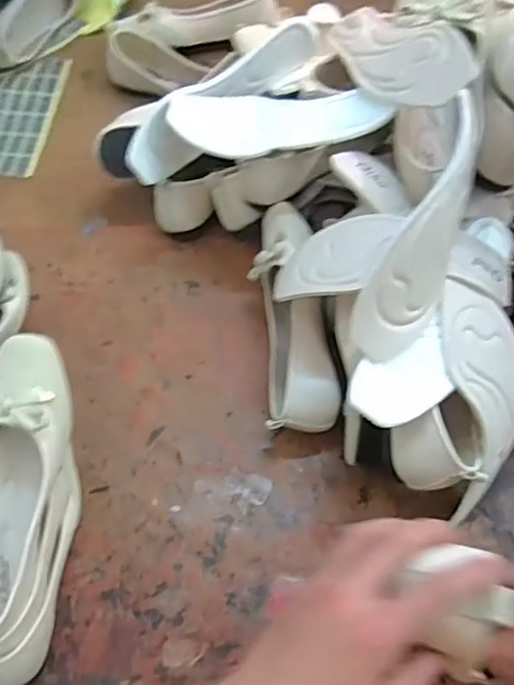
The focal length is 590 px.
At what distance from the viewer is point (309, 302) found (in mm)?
617

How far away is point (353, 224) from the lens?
570 millimetres

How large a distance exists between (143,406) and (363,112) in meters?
0.370

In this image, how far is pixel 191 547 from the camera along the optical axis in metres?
0.546

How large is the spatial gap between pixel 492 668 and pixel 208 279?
512mm

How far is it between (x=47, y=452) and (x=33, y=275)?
1.115 feet

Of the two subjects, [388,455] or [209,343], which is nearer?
[388,455]

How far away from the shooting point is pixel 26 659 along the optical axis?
0.446 metres

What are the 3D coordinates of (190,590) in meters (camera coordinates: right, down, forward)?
(-0.063, 0.235, 0.523)

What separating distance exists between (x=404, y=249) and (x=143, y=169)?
329 millimetres

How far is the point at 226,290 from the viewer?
720 millimetres

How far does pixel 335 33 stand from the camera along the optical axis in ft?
2.305

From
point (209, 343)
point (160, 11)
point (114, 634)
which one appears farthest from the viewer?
point (160, 11)

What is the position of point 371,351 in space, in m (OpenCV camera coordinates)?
(0.095, 0.011, 0.505)

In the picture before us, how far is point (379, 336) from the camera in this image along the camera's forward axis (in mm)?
502

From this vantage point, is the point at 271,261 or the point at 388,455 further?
the point at 271,261

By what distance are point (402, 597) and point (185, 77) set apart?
83.6cm

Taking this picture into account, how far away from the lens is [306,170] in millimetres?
677

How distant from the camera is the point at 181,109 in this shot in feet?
2.174

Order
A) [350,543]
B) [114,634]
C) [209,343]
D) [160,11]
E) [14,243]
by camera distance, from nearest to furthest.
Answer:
[350,543]
[114,634]
[209,343]
[14,243]
[160,11]

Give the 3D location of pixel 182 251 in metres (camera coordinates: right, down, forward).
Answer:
(-0.097, -0.112, 0.771)

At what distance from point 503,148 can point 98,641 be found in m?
0.582

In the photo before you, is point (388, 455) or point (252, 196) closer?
point (388, 455)
